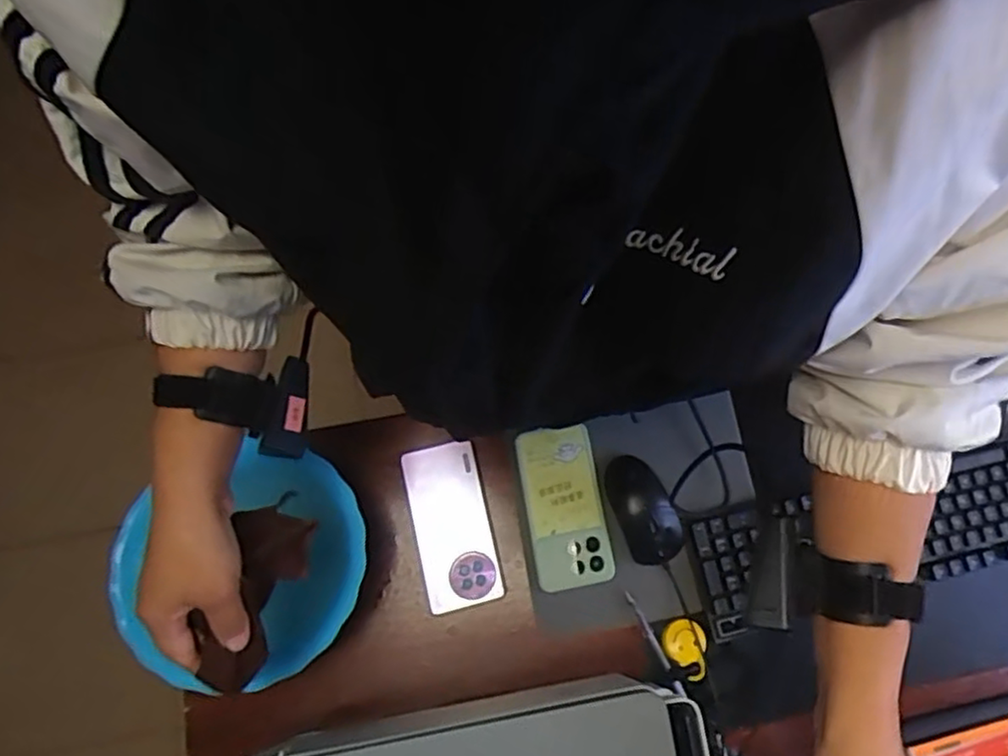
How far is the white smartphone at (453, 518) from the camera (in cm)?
68.9
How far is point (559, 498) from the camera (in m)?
0.70
